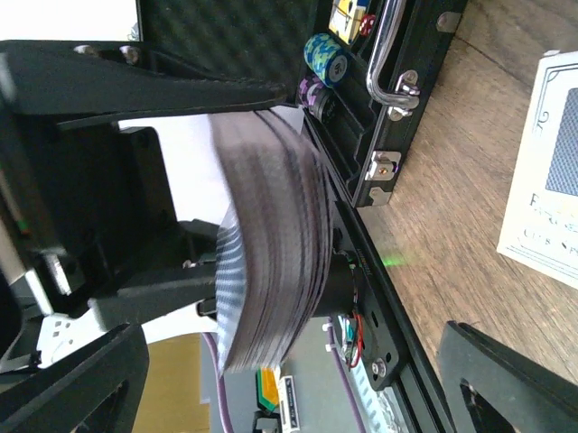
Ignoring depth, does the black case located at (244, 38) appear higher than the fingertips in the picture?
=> Yes
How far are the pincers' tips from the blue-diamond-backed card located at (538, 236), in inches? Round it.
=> Around 5 inches
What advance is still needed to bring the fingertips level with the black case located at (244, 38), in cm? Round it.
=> Around 40 centimeters
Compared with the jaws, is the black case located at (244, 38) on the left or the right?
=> Left
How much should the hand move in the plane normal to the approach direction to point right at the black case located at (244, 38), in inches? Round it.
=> Left by 2 inches, then up by 3 inches
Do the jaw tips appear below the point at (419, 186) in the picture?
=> Yes
